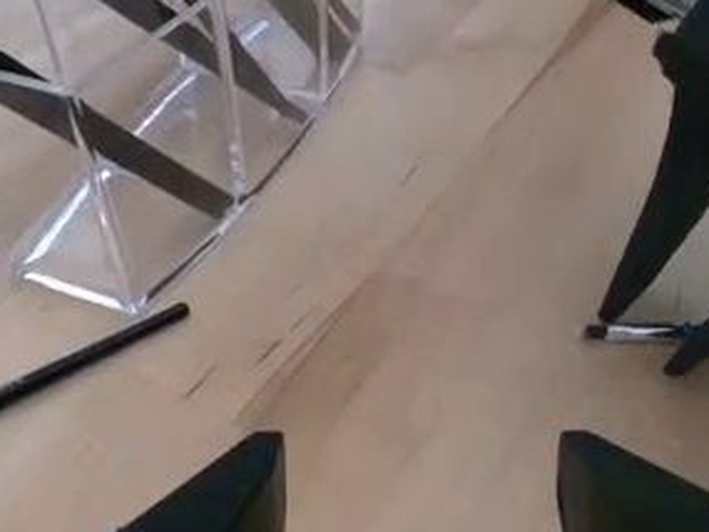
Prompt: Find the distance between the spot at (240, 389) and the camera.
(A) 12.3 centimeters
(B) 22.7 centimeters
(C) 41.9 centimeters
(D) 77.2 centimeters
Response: B

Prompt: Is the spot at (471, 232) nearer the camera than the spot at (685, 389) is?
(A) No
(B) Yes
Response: A

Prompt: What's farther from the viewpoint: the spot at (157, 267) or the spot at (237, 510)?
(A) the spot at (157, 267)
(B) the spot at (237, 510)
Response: A

